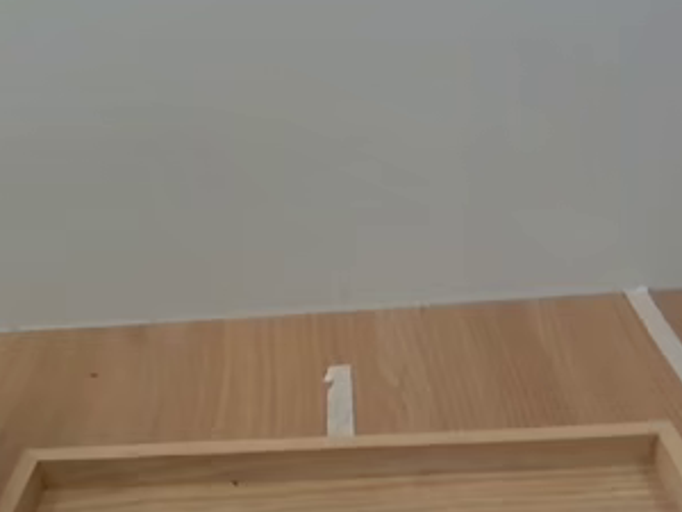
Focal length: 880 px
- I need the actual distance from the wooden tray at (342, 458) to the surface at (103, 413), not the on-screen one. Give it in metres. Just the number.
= 0.135
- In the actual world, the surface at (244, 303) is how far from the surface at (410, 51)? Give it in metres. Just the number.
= 0.162
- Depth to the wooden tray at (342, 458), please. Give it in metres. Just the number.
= 0.344
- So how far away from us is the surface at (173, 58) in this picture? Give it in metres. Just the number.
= 0.434
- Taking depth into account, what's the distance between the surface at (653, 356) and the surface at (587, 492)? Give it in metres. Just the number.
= 0.123
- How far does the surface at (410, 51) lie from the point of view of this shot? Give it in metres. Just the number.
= 0.437
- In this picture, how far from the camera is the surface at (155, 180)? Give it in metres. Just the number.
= 0.461
